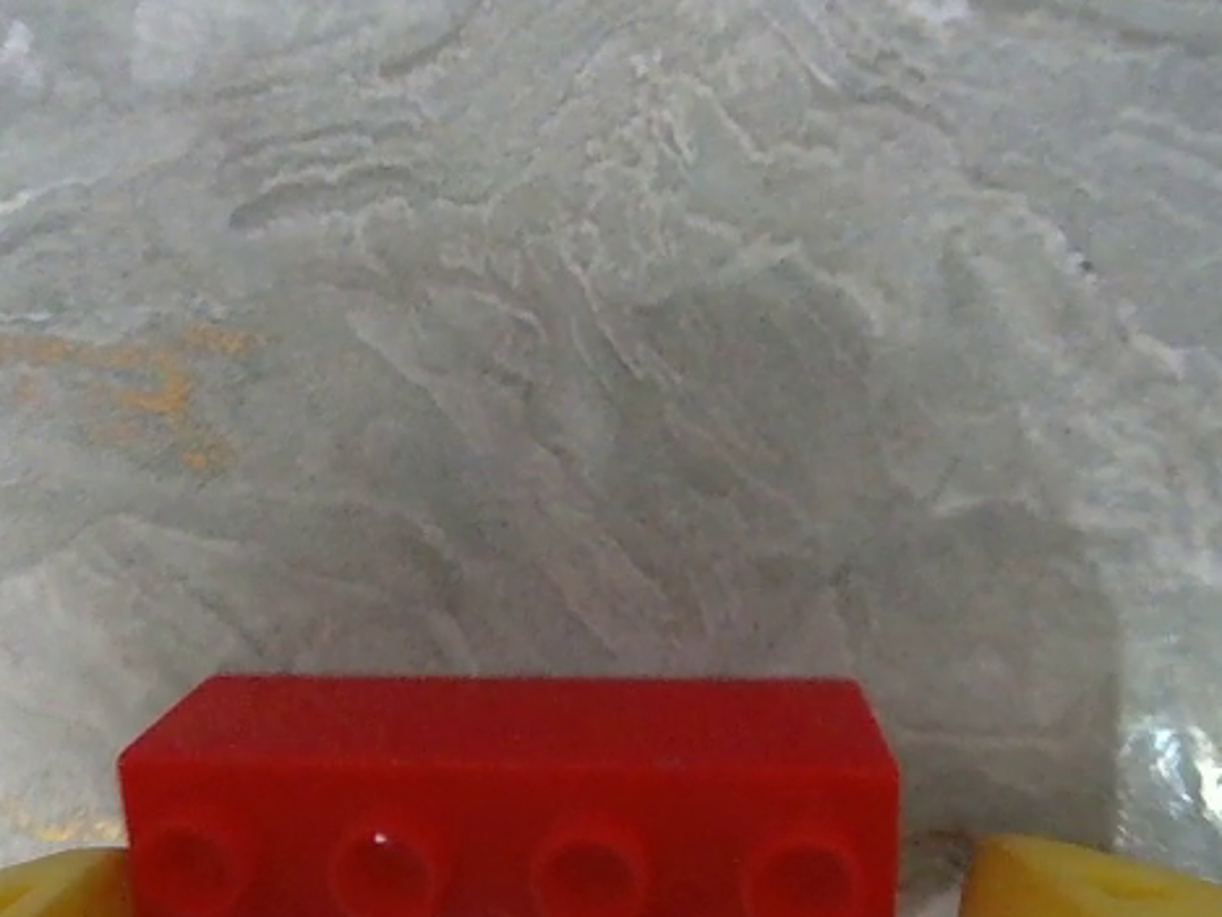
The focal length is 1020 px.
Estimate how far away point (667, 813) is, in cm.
8.1
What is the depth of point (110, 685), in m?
0.104
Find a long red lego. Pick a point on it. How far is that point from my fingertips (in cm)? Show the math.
Where the fingertips would meet: pixel (558, 894), depth ≈ 9.3 cm
Long red lego: pixel (604, 897), depth ≈ 8.1 cm
Forward = object depth − fingertip depth = 8.1 − 9.3 = -1.2 cm
Right of the fingertips ≈ 0.4 cm
Down from the fingertips ≈ -0.4 cm
Straight-line distance = √(forward² + right² + down²) = √((-1.2)² + 0.4² + (-0.4)²) = 1.3 cm
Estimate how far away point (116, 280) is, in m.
0.095
